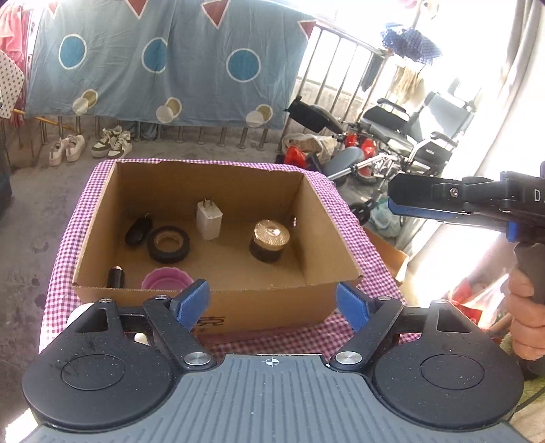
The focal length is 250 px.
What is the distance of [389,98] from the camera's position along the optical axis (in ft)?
5.444

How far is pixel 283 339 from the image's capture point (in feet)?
0.997

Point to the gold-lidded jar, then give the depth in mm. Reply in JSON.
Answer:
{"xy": [270, 240], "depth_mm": 367}

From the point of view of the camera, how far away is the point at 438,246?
1.050 metres

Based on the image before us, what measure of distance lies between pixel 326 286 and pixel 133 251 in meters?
0.264

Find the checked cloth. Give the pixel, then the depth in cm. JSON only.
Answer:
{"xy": [347, 223], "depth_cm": 52.8}

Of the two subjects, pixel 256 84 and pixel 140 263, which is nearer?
pixel 140 263

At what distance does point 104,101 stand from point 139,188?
1.249 meters

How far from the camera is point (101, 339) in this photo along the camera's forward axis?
6.0 centimetres

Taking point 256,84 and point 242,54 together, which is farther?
point 256,84

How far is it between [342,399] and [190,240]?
0.357 meters

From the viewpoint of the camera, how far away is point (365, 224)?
1.332 m

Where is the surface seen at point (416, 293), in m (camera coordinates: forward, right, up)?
(1.095, 0.701, -0.340)

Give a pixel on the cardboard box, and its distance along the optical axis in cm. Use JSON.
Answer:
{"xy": [327, 235], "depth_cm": 33.6}

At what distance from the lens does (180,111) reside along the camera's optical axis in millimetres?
1323

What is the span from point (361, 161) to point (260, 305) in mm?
1001

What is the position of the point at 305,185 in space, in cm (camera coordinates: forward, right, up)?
(39.8, 4.8, 6.1)

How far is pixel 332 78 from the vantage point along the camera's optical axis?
1492 mm

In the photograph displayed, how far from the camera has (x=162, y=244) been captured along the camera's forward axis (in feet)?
1.131

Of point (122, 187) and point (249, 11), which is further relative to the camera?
point (249, 11)
